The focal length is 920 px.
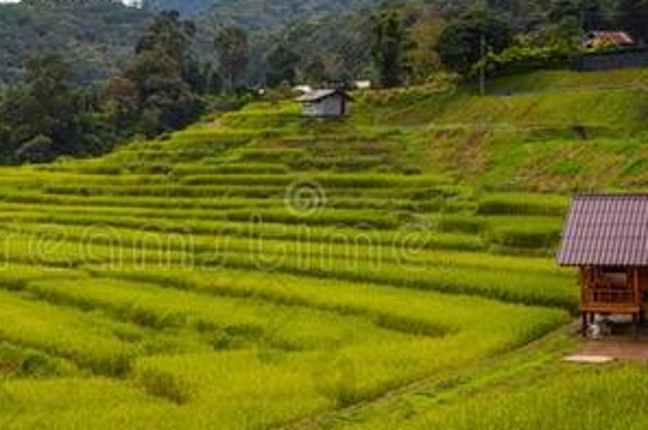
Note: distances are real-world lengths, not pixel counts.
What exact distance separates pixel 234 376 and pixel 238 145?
39881 millimetres

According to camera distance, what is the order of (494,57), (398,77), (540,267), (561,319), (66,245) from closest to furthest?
(561,319) < (540,267) < (66,245) < (494,57) < (398,77)

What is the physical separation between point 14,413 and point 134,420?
196cm

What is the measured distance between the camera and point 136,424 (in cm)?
1271

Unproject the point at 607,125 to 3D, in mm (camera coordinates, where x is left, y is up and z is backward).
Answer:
(-11764, 3748, -40794)

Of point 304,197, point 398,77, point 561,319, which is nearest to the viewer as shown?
point 561,319

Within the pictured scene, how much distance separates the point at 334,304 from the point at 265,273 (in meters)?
4.70

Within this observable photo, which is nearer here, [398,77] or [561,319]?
[561,319]

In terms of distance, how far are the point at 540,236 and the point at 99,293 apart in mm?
12830

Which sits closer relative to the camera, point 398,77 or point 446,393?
point 446,393

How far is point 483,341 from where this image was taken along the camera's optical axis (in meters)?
17.4

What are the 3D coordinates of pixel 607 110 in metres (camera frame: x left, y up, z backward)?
(-12.25, 4.57, -42.48)

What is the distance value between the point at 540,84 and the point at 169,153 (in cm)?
2125

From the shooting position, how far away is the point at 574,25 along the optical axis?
2919 inches

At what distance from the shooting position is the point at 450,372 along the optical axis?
1564 centimetres

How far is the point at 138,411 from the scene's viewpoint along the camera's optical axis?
13459mm

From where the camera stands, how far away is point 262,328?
765 inches

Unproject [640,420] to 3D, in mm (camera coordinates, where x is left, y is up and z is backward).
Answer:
(-3180, -2090, -9895)

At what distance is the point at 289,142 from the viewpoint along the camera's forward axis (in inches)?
2025

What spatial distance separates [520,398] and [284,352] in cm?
624

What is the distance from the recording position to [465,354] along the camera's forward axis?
650 inches

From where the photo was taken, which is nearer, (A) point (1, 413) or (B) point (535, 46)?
(A) point (1, 413)

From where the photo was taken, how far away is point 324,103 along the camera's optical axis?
58.9 m
